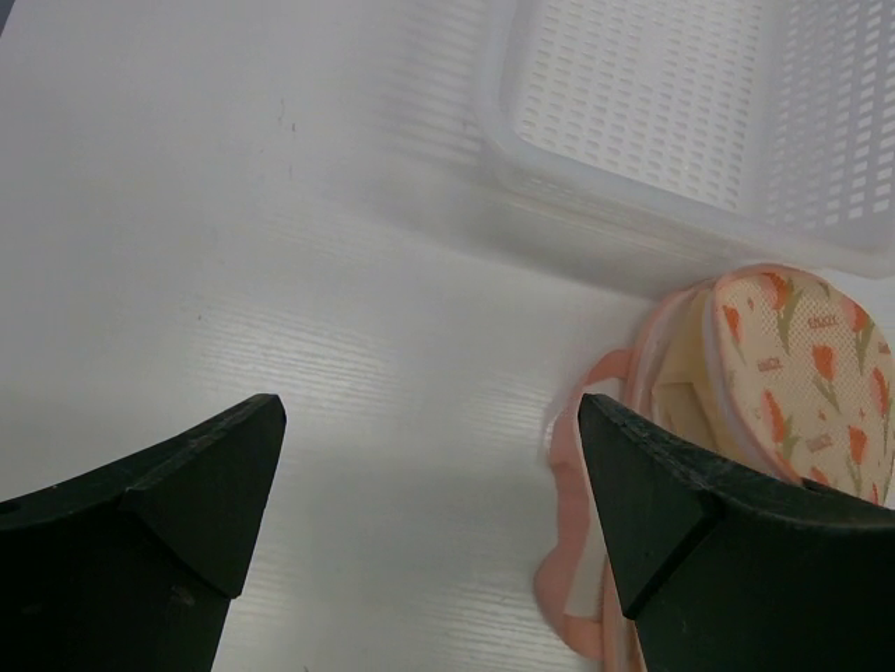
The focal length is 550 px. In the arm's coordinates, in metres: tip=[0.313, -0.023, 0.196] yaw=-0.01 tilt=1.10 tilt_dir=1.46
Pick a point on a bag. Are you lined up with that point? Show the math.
Bag: at (799, 378)
Going straight down, the gripper lands at: (384, 433)
Offset right in the picture ~ 0.252 m
Offset up in the picture ~ 0.032 m
Picture right, in the arm's axes = (cos(yaw), sin(yaw)) = (cos(-0.01), sin(-0.01)) = (1.000, -0.010)
Picture up, in the arm's axes = (-sin(yaw), cos(yaw)) = (0.010, 1.000)
Move = offset right * picture right + offset up * picture up = 0.252 * (1.000, -0.010) + 0.032 * (0.010, 1.000) = (0.252, 0.029) m
Goal = tip + move = (0.313, -0.023) + (0.252, 0.029) = (0.565, 0.006) m
Length of the move = sqrt(0.252**2 + 0.029**2) = 0.254 m
Lined up (within 0.02 m)? 0.254 >= 0.02, so no
